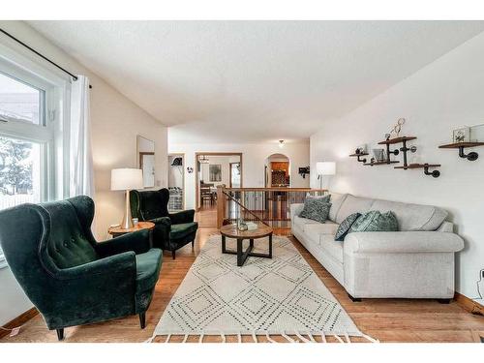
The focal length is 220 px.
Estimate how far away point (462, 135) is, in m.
1.911
